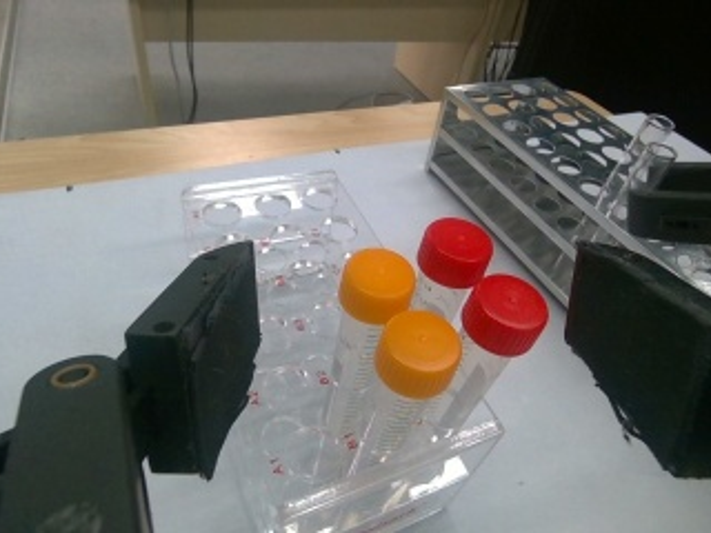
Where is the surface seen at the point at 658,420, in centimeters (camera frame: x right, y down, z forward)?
(4.9, 2.5, 7.6)

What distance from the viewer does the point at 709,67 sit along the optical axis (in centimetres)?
100.1

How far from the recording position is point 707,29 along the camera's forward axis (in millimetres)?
990

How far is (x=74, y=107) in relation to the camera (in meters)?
1.718

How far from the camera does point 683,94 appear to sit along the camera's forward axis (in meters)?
1.063

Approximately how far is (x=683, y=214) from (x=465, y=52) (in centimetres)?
174.5

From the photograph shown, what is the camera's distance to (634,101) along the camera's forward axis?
1173mm

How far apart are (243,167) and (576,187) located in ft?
0.769

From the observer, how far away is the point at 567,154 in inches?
11.88

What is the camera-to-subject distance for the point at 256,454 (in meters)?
0.146

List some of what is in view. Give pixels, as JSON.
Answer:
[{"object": "clear plastic rack", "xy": [276, 223]}]

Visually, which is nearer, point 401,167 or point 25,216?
point 25,216

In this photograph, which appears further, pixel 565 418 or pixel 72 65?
pixel 72 65

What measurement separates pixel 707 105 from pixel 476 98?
3.207 feet

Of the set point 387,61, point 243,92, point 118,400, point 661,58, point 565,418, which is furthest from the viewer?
point 387,61

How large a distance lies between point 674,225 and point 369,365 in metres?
0.162

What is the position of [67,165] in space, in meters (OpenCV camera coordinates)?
(-0.223, -0.078, 0.373)

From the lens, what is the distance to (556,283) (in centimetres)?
30.3
